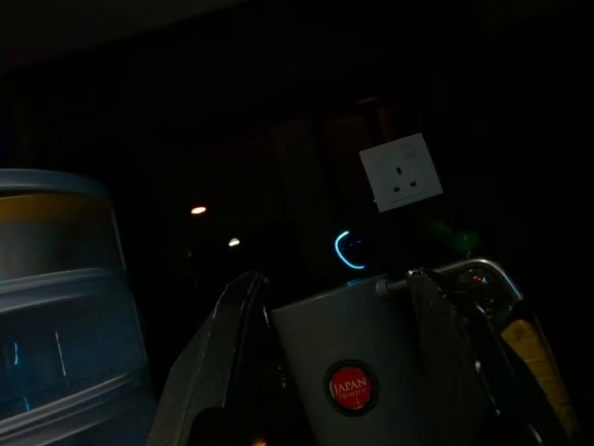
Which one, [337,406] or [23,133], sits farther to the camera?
[23,133]

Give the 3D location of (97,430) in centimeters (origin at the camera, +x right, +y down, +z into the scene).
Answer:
(-17.0, 17.6, 35.4)

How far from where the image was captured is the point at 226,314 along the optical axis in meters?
0.084

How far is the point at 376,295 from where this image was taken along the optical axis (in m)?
0.370

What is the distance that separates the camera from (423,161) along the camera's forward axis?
20.97 inches

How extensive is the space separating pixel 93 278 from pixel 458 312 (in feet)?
1.257

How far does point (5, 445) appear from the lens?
297 millimetres

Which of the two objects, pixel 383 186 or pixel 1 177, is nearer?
pixel 1 177

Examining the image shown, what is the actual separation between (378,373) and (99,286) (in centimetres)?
27.1

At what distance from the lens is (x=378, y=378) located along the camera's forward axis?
0.354 metres

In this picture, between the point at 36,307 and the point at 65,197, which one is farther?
the point at 65,197

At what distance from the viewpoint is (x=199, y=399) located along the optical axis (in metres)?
0.067

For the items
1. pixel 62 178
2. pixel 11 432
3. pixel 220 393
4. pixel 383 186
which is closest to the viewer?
pixel 220 393

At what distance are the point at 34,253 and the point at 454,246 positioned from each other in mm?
400

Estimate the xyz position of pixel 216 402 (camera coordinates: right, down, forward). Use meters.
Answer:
(-0.013, 0.028, 0.066)

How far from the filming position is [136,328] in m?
0.457

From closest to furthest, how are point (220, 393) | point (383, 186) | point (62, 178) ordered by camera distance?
point (220, 393), point (62, 178), point (383, 186)

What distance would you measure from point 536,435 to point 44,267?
1.326 feet

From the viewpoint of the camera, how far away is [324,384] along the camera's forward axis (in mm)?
363

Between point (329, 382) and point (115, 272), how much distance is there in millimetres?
248

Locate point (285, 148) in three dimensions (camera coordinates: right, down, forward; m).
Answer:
(-0.015, -0.099, 0.558)

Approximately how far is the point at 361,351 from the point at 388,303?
4.9cm

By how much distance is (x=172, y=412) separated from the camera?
0.067 metres
